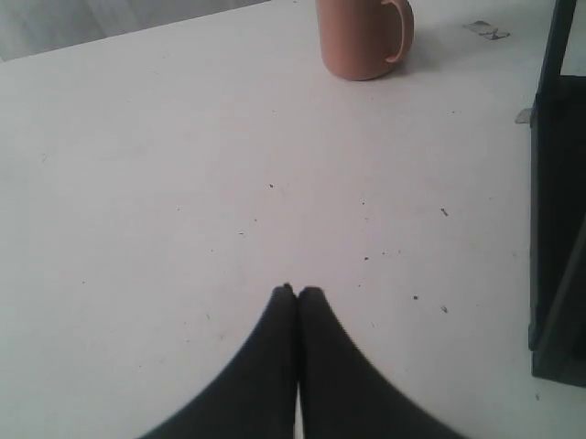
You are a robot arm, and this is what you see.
proximity winner point (246, 249) vs point (33, 84) ... point (246, 249)
distance camera to point (58, 223) ... 14.9 in
proximity winner point (284, 152) vs point (494, 199) ... point (494, 199)
point (451, 158) camera distance ... 13.4 in
point (402, 231) observed depth ... 11.8 in
Euclidean distance point (246, 249) to point (402, 231) ... 4.2 in
Euclidean distance point (451, 158) to point (58, 223) ... 12.6 in
